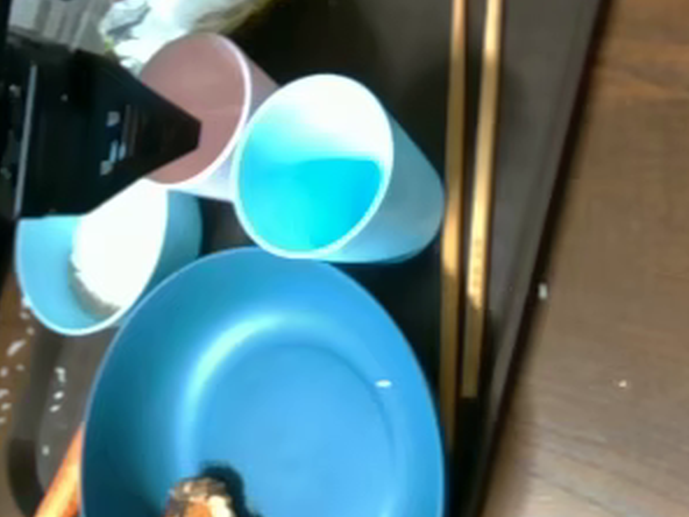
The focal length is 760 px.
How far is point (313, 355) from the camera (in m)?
0.38
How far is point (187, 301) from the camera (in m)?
0.39
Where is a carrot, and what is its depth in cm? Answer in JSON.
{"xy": [57, 513], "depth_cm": 42.5}
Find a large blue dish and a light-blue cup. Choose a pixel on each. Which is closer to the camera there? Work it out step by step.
Large blue dish: pixel (264, 392), depth ~ 39.4 cm
Light-blue cup: pixel (336, 175), depth ~ 35.7 cm
Compare the depths: 35.7 < 39.4
Closer to the camera: light-blue cup
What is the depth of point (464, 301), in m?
0.35
